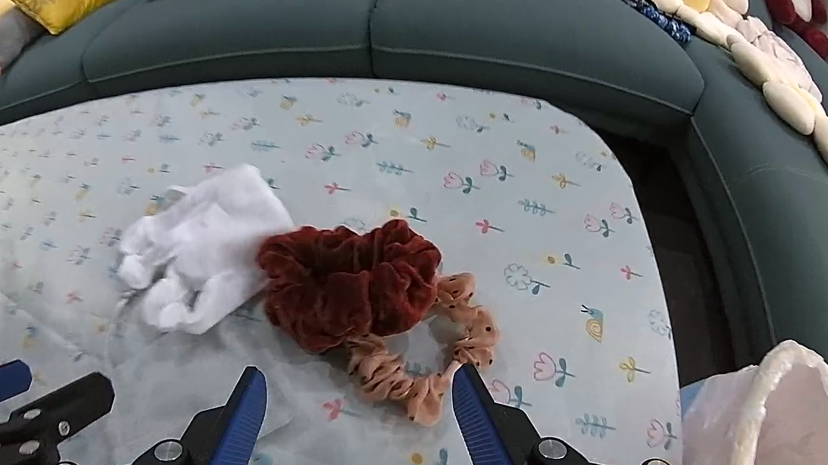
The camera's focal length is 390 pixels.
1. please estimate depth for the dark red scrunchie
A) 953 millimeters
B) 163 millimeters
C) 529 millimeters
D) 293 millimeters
B
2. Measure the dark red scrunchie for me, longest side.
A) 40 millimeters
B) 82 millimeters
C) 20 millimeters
B
